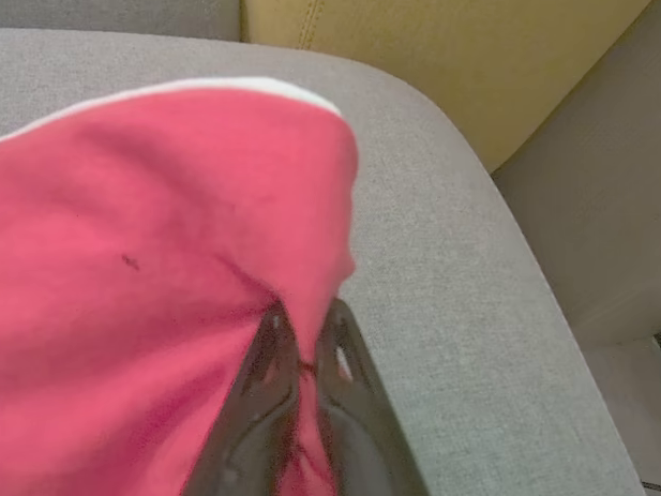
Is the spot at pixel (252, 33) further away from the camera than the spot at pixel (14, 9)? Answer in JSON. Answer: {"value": true}
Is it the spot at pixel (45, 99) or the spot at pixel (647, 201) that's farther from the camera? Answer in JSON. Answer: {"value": "spot at pixel (647, 201)"}
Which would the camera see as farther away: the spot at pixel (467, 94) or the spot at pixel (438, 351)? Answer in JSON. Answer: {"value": "spot at pixel (467, 94)"}
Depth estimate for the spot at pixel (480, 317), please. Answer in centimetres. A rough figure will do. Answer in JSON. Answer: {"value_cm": 24}
